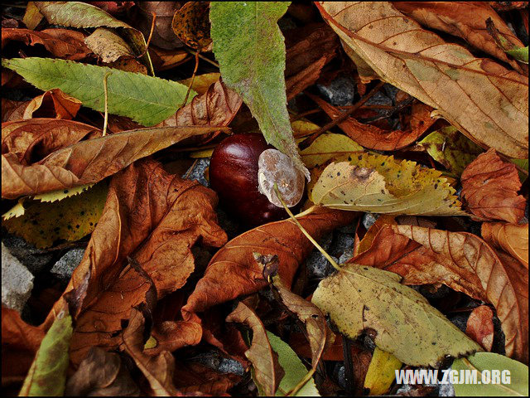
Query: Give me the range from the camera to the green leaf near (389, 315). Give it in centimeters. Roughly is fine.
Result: 24
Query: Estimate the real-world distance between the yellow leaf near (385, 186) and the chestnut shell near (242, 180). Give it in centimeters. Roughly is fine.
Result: 5
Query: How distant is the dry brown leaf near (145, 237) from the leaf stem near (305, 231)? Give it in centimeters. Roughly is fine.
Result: 5
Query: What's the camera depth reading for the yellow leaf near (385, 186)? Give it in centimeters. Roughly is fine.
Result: 25
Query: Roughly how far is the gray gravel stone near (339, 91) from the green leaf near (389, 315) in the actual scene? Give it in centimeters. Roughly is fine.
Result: 9
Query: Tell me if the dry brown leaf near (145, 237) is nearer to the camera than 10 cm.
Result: no
